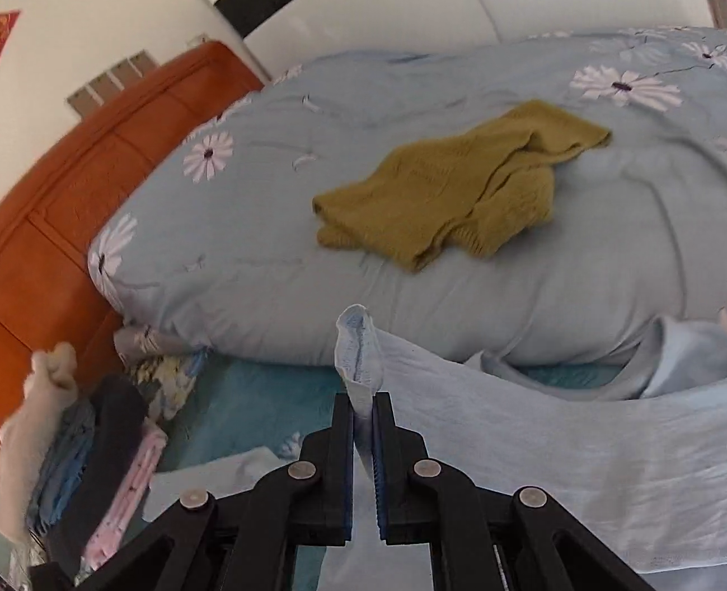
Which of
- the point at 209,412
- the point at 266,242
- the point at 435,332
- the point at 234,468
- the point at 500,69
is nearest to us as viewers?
the point at 435,332

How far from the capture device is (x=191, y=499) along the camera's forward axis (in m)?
0.060

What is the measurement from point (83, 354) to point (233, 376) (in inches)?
23.35

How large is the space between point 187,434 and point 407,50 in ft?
4.824

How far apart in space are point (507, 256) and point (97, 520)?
680mm

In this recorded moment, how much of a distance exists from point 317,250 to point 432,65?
82.4 centimetres

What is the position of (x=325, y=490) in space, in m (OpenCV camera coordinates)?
(-0.009, 0.046, 0.072)

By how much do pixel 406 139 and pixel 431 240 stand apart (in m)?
0.402

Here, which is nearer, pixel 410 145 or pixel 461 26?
pixel 410 145

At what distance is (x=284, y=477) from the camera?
71 millimetres

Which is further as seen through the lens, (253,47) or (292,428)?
(253,47)

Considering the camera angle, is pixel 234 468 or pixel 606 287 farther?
pixel 234 468

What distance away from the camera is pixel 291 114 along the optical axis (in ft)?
2.655

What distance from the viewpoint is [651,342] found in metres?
0.181

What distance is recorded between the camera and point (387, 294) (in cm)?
32.8

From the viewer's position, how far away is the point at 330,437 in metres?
0.093

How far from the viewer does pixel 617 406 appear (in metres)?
0.170

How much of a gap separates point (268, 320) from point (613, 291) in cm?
36.0

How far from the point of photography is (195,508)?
2.27 inches

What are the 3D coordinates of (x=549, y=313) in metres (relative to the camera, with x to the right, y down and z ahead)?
(0.140, 0.012, 0.232)

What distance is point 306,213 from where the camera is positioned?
0.584 m

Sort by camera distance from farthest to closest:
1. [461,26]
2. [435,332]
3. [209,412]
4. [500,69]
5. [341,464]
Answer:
[461,26], [500,69], [209,412], [435,332], [341,464]

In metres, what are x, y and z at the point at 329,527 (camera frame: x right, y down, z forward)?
(-0.007, 0.049, 0.061)
